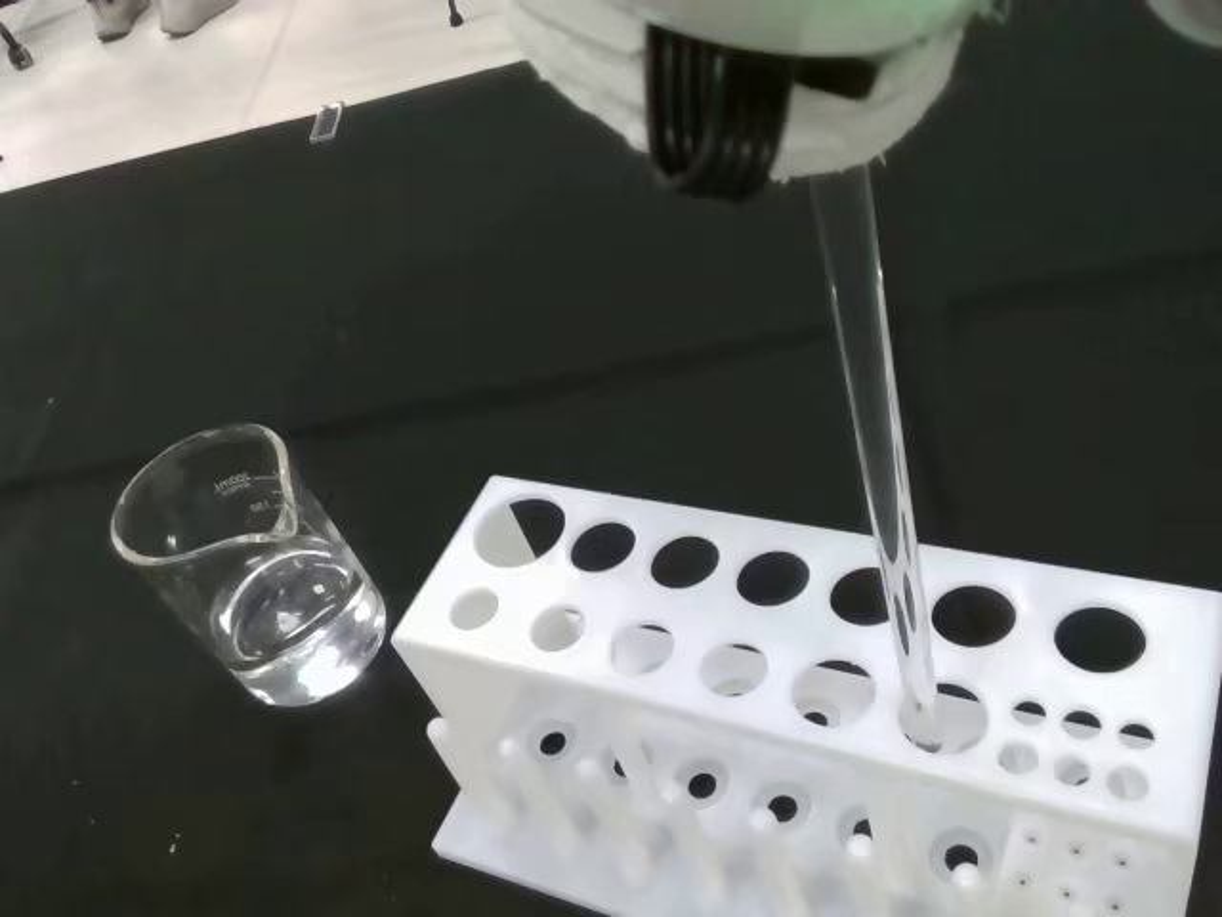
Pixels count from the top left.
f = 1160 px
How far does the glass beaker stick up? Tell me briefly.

The glass beaker stands 3.8 inches high.

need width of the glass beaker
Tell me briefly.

The real-world width of the glass beaker is close to 2.7 inches.

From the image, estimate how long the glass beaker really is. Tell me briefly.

Lengthwise, the glass beaker comes in at around 4.5 inches.

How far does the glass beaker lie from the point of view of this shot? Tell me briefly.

In this image, the depth of the glass beaker is roughly 18.5 inches.

